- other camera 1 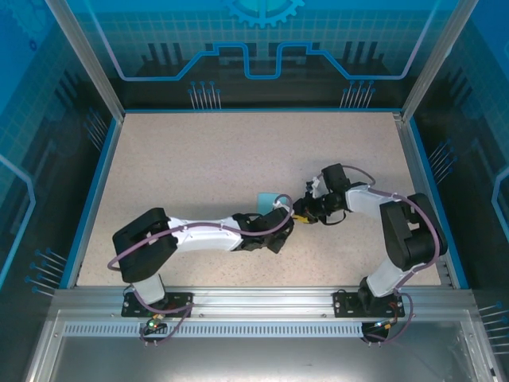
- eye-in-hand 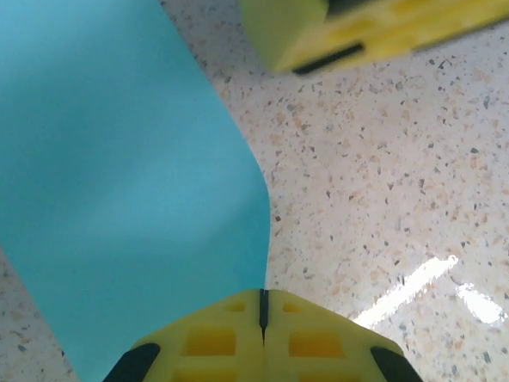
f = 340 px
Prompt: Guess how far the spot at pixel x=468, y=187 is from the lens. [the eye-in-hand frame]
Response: 13cm

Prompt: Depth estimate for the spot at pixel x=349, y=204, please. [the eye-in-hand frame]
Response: 13cm

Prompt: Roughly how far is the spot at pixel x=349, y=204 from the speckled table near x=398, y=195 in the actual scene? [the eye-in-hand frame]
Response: 2cm

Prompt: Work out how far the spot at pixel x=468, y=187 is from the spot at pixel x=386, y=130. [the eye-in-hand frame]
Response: 4cm

